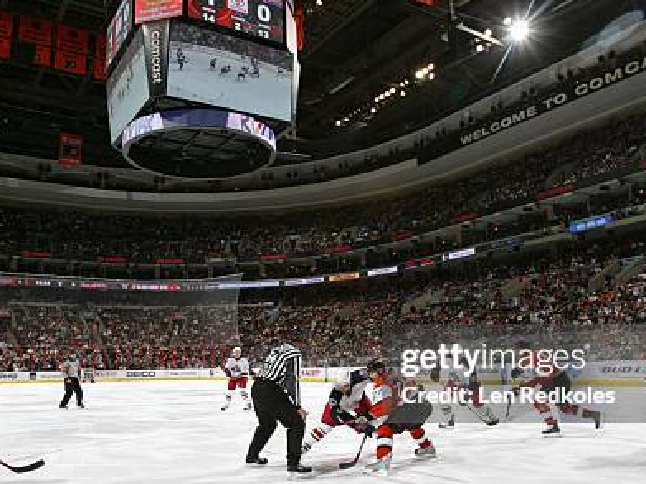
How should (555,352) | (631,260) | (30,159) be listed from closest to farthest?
1. (555,352)
2. (631,260)
3. (30,159)

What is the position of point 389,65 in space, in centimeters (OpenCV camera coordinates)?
(269, -725, 2555)

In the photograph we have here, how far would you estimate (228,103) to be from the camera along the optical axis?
13327 millimetres

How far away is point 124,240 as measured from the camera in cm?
3812

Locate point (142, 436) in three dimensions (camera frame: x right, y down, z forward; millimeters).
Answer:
(-2745, 2972, 9093)

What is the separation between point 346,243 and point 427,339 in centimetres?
2504

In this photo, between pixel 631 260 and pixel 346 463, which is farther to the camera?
pixel 631 260

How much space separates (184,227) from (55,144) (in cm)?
958

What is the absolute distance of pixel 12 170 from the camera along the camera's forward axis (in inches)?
1391

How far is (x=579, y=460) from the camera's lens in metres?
6.99

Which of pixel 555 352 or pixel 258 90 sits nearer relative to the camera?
pixel 555 352

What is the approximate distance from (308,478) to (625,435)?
549cm

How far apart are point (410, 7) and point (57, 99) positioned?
1631cm

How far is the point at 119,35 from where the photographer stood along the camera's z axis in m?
13.8

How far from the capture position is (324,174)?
37951 mm

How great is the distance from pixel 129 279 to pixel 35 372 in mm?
13151

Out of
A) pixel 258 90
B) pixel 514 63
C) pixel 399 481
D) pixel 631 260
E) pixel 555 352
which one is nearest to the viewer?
pixel 399 481

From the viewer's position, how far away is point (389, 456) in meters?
6.26

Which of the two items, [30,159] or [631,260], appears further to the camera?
[30,159]

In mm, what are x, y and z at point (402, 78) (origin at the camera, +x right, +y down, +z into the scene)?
(3349, -6951, 26486)

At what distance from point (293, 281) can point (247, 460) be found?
1207 inches

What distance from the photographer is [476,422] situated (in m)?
10.8

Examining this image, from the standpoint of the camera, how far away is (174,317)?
26.5 meters
